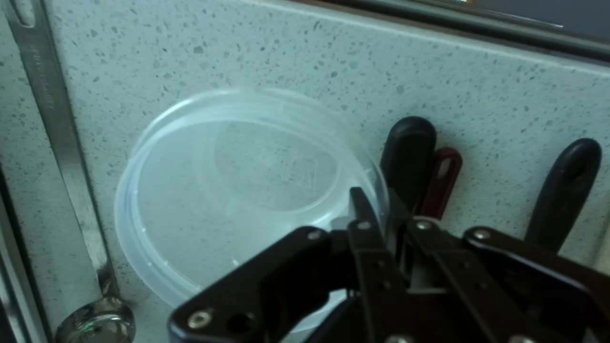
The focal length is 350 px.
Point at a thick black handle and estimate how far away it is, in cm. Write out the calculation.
Pixel: (570, 177)
Edge pixels: (544, 183), (584, 201)
Span in pixels = sqrt((584 - 544)**2 + (201 - 183)**2) = 44 px
Real span ~ 2.7 cm
Distance = focal length * real span / span in pixels = 350 * 2.7 / 44 = 21.5 cm
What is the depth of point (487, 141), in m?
0.223
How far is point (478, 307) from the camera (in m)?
0.079
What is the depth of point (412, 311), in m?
0.077
